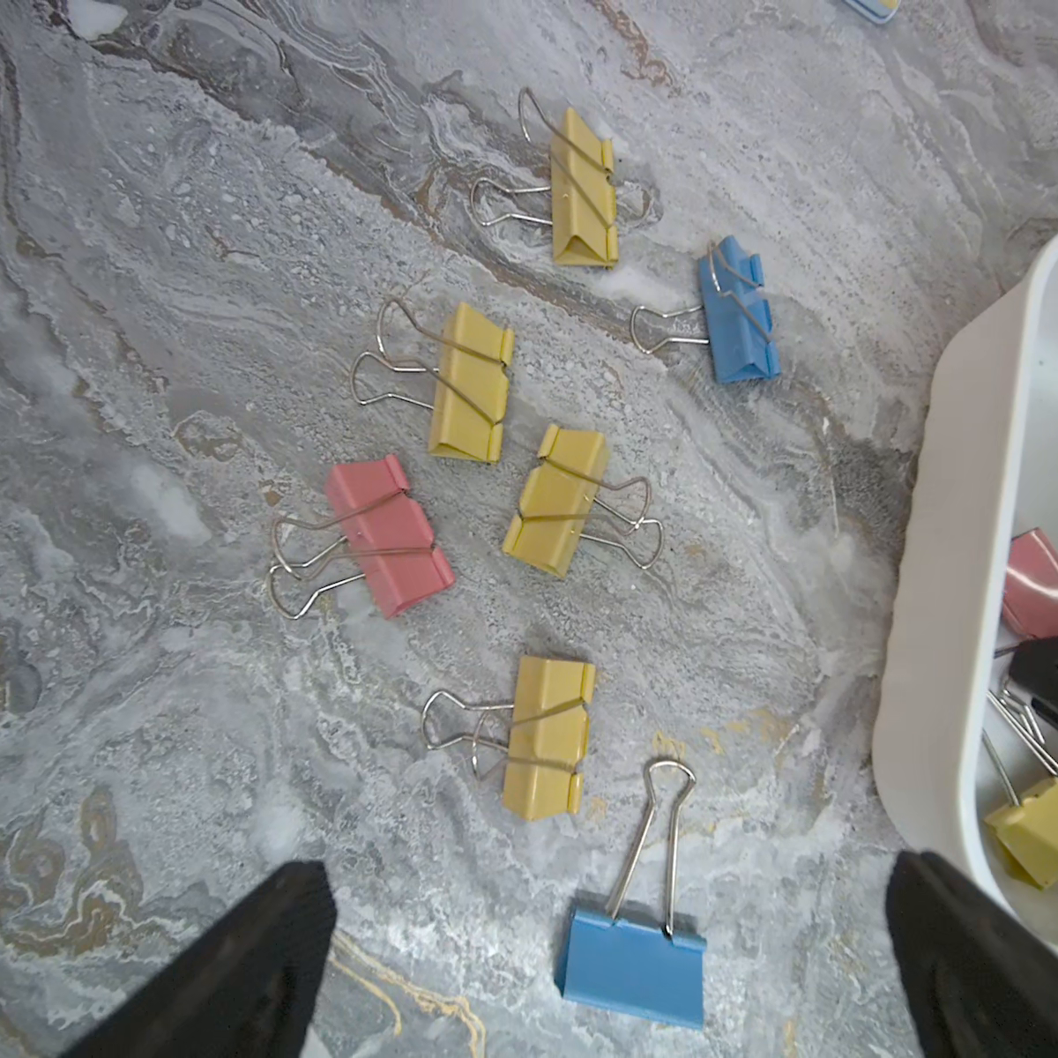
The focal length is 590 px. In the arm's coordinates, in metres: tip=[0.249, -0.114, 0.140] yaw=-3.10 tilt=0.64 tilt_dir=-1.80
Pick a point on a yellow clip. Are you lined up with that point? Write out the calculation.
Yellow clip: at (556, 685)
Going straight down, the gripper lands at: (548, 748)
Gap right in the image: about 0.003 m
Gap up in the image: about 0.020 m
Image right, in the arm's axes = (cos(yaw), sin(yaw)) = (cos(-3.10), sin(-3.10)) = (-0.999, -0.042)
Image up, in the arm's axes = (-sin(yaw), cos(yaw)) = (0.042, -0.999)
Move = gap right * image right + gap up * image up = 0.003 * (-0.999, -0.042) + 0.020 * (0.042, -0.999) = (-0.002, -0.020) m
New position = tip + move = (0.249, -0.114) + (-0.002, -0.020) = (0.247, -0.134) m
Distance to move = sqrt((-0.002)^2 + (-0.020)^2) = 0.02010 m
Lined up (within 0.02 m)? 0.02010 >= 0.02, so no
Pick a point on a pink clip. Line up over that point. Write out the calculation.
Pink clip: at (386, 523)
Going straight down, the gripper lands at: (548, 748)
Gap right in the image: about -0.056 m
Gap up in the image: about 0.072 m
Image right, in the arm's axes = (cos(yaw), sin(yaw)) = (cos(-3.10), sin(-3.10)) = (-0.999, -0.042)
Image up, in the arm's axes = (-sin(yaw), cos(yaw)) = (0.042, -0.999)
Move = gap right * image right + gap up * image up = -0.056 * (-0.999, -0.042) + 0.072 * (0.042, -0.999) = (0.059, -0.070) m
New position = tip + move = (0.249, -0.114) + (0.059, -0.070) = (0.308, -0.184) m
Distance to move = sqrt(0.059^2 + (-0.070)^2) = 0.092 m
Lined up before the move (within 0.02 m)? 0.092 >= 0.02, so no
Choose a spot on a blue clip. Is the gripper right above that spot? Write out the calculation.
Blue clip: at (627, 967)
Going straight down, the gripper lands at: (548, 748)
Gap right in the image: about 0.029 m
Gap up in the image: about -0.071 m
Image right, in the arm's axes = (cos(yaw), sin(yaw)) = (cos(-3.10), sin(-3.10)) = (-0.999, -0.042)
Image up, in the arm's axes = (-sin(yaw), cos(yaw)) = (0.042, -0.999)
Move = gap right * image right + gap up * image up = 0.029 * (-0.999, -0.042) + (-0.071) * (0.042, -0.999) = (-0.032, 0.070) m
New position = tip + move = (0.249, -0.114) + (-0.032, 0.070) = (0.217, -0.044) m
Distance to move = sqrt((-0.032)^2 + 0.070^2) = 0.077 m
Lined up (within 0.02 m)? 0.077 >= 0.02, so no
